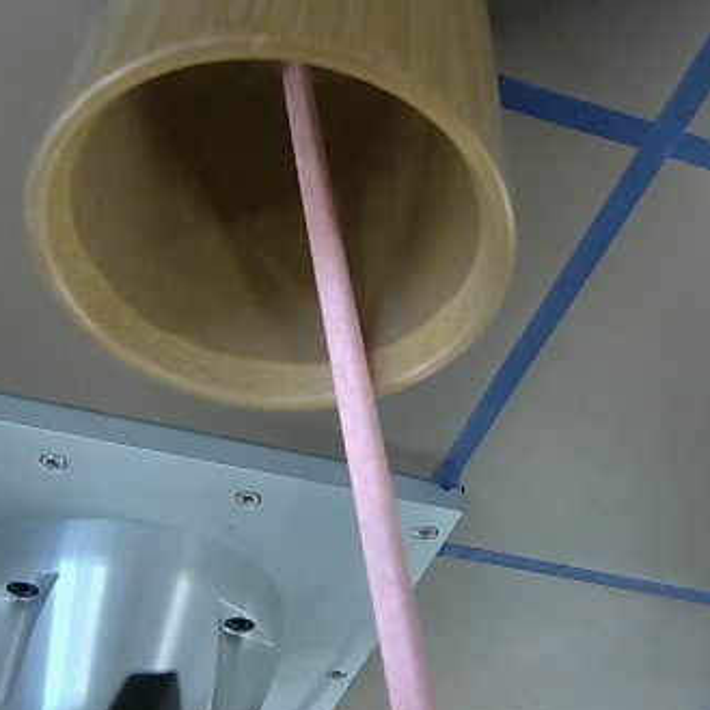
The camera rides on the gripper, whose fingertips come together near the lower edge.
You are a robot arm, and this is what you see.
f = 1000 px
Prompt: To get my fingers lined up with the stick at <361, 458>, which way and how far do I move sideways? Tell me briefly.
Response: Close to 0.020 m left.

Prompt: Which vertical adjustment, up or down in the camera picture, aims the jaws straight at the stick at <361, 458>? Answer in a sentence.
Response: Camera frame says up.

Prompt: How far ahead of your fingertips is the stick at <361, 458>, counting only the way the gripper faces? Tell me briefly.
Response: Roughly 0.013 m ahead of the tips.

